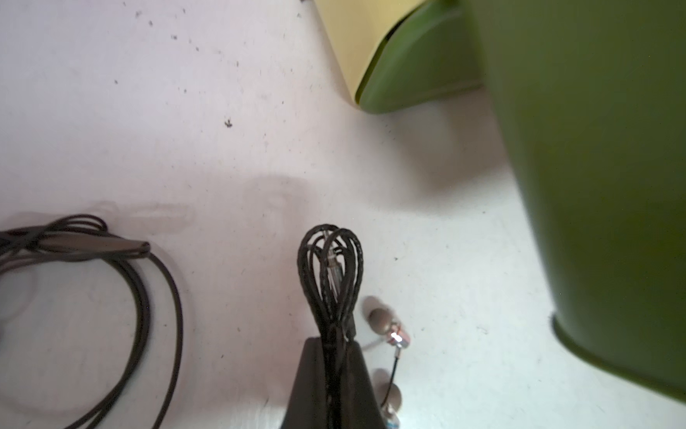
- Can you measure point column 266, row 60 to point column 590, row 320 in cm? A rough figure will do. Just the number.
= 17
- Determine whether point column 590, row 320 or point column 312, row 5 is closer to the camera.
= point column 590, row 320
- How far is point column 125, row 187 from me, looking through this camera in cm? A rough figure will do. Just the number.
= 12
- Compared with point column 266, row 60, is point column 590, row 57 closer to the camera? True or false?
= True.
- What depth would a depth sensor at the camera report for point column 188, row 1 in cm? A rough figure will do. Just the number.
= 14
